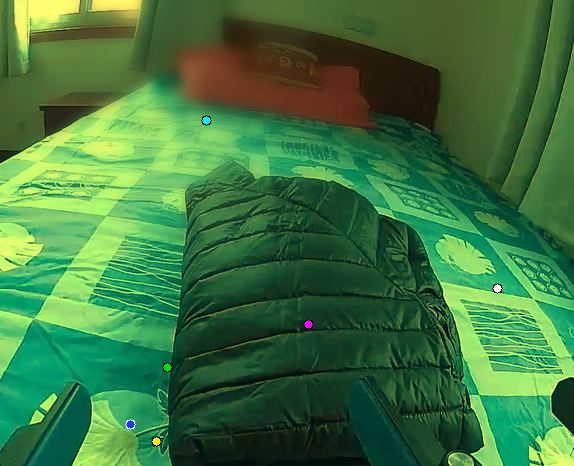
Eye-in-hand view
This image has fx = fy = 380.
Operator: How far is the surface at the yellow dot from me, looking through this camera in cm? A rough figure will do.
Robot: The surface at the yellow dot lies at roughly 23 cm from the camera.
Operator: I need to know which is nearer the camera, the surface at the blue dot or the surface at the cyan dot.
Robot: For the surface at the blue dot versus the surface at the cyan dot, closer to the camera is the surface at the blue dot.
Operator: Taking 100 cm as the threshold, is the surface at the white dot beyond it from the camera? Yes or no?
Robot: no
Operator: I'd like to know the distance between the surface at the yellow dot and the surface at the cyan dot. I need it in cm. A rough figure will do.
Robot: The distance of the surface at the yellow dot from the surface at the cyan dot is about 101 cm.
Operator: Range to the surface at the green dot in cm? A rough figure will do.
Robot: Measured from the camera, the surface at the green dot is 30 cm away.
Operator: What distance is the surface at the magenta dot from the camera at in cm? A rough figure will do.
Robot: The range from the camera to the surface at the magenta dot is 26 cm.
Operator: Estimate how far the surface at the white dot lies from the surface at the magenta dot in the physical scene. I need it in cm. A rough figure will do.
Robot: The surface at the white dot lies at a distance from the surface at the magenta dot of about 48 cm.
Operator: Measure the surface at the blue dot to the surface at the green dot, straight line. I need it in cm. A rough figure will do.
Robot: Between the surface at the blue dot and the surface at the green dot, the distance is 7 cm.
